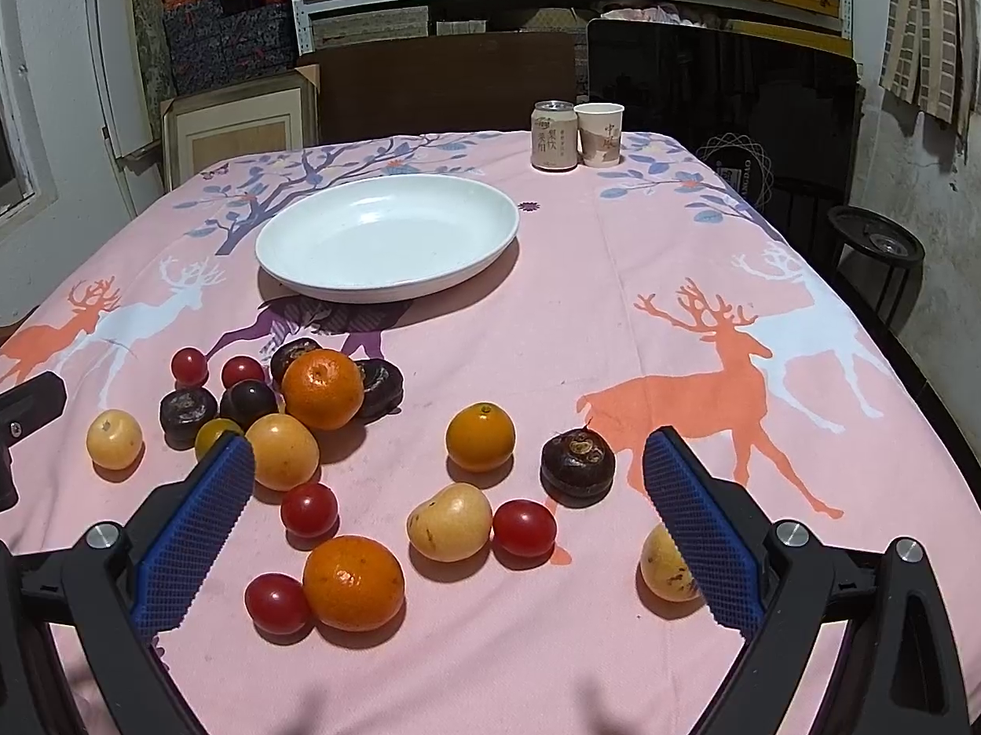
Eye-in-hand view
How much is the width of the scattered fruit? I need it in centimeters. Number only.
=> 4.6
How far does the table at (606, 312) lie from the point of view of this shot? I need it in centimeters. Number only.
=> 37.0
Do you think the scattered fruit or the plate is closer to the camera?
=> scattered fruit
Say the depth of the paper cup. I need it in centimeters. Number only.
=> 62.2
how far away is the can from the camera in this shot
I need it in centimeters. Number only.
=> 62.1
